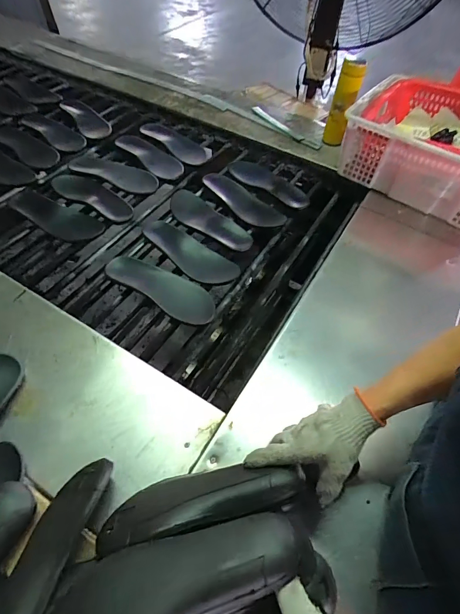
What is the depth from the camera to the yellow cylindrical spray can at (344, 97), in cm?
96.4
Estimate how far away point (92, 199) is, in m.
0.897
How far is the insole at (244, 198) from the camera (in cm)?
91.9
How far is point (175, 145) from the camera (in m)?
1.035
